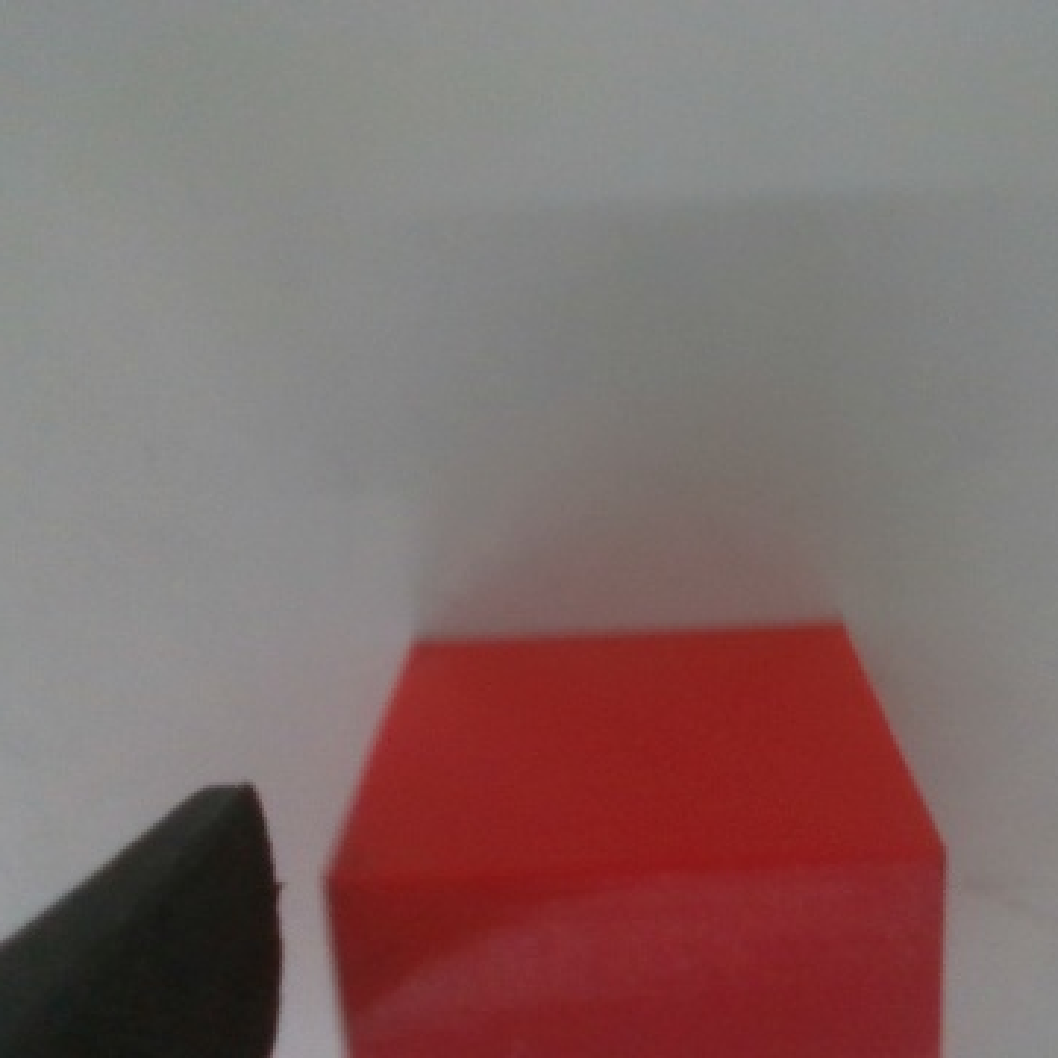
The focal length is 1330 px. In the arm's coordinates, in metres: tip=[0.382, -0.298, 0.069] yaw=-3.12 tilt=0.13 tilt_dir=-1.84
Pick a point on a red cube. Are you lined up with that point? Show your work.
Red cube: pixel (633, 830)
Going straight down, the gripper lands at: (711, 855)
Gap right in the picture: about -0.007 m
Gap up in the picture: about 0.005 m
Picture right, in the arm's axes = (cos(yaw), sin(yaw)) = (cos(-3.12), sin(-3.12)) = (-1.000, -0.022)
Picture up, in the arm's axes = (-sin(yaw), cos(yaw)) = (0.022, -1.000)
Move = gap right * picture right + gap up * picture up = -0.007 * (-1.000, -0.022) + 0.005 * (0.022, -1.000) = (0.007, -0.005) m
Target = tip + move = (0.382, -0.298) + (0.007, -0.005) = (0.389, -0.303) m
Length of the move = sqrt(0.007^2 + (-0.005)^2) = 0.009 m
Lined up (within 0.02 m)? 0.009 < 0.02, so yes
